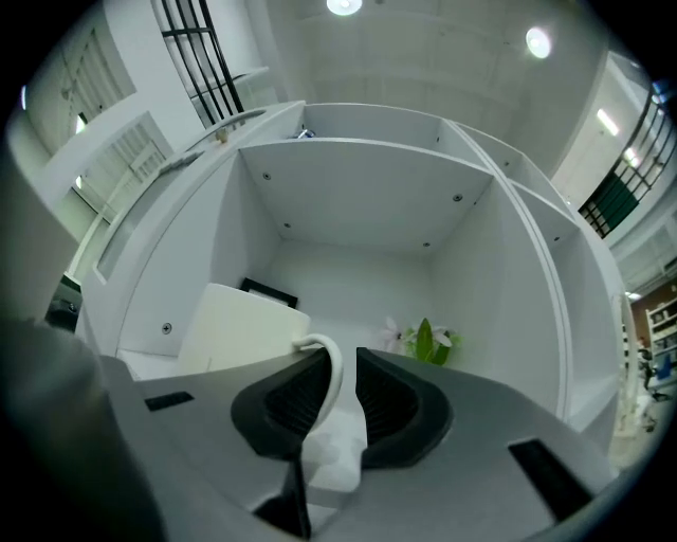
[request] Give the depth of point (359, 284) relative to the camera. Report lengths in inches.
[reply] approx. 13 inches
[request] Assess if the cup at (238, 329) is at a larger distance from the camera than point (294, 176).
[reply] no
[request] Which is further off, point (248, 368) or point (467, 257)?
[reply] point (467, 257)
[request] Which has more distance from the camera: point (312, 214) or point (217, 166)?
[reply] point (312, 214)
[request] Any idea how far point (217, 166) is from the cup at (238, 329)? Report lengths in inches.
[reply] approx. 9 inches
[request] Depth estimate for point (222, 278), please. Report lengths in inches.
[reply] approx. 9 inches
